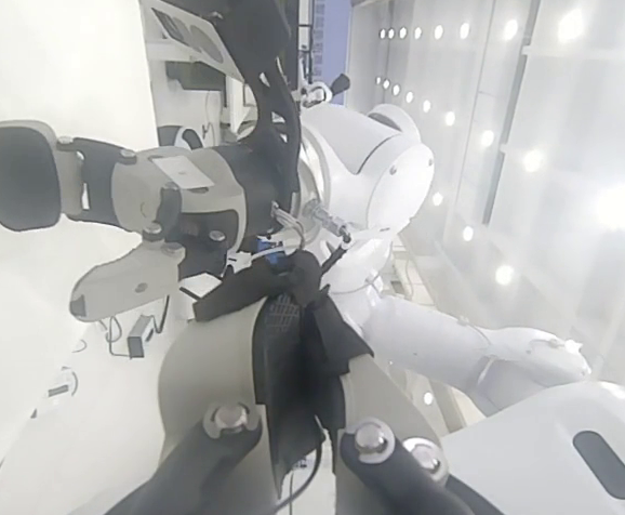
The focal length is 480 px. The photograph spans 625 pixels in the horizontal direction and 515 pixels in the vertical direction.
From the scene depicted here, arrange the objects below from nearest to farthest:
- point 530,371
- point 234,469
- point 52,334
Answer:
point 234,469
point 52,334
point 530,371

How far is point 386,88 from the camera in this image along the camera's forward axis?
7.09 m

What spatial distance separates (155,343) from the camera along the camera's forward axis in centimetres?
284.3

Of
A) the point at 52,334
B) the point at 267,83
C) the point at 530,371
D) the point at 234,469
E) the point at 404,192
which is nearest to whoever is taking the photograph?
the point at 234,469

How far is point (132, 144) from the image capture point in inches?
26.46

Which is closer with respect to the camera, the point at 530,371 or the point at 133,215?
the point at 133,215

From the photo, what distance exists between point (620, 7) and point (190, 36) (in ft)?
19.31

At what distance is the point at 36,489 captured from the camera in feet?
5.11

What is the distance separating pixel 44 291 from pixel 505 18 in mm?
6833

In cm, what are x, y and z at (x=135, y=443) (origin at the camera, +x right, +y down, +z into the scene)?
(-94.7, 100.9, 246.5)

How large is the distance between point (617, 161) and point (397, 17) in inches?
145.61

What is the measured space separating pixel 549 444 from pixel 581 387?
83mm

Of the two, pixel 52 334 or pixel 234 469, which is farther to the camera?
pixel 52 334

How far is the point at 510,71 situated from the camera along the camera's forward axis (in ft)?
19.86

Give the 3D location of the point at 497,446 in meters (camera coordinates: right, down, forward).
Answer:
(0.178, 0.185, 0.444)

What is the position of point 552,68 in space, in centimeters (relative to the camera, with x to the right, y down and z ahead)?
(258.8, -196.9, 552.1)

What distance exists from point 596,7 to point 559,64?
0.56 metres

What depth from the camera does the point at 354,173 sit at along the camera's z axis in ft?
1.08

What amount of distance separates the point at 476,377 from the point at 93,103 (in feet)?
1.82

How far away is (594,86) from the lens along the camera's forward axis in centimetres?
504.8

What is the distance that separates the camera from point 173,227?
0.809 ft

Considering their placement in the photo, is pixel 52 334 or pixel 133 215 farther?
pixel 52 334

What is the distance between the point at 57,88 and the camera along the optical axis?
18.69 inches
